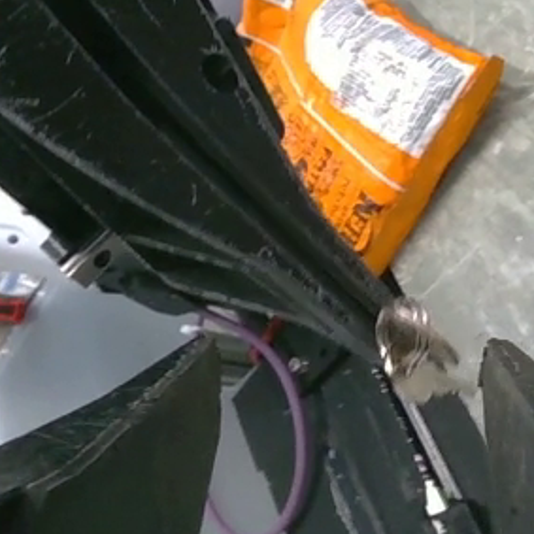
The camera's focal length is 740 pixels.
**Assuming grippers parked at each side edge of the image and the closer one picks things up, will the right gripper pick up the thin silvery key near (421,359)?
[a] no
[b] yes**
[b]

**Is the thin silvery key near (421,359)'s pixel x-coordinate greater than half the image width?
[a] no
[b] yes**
[b]

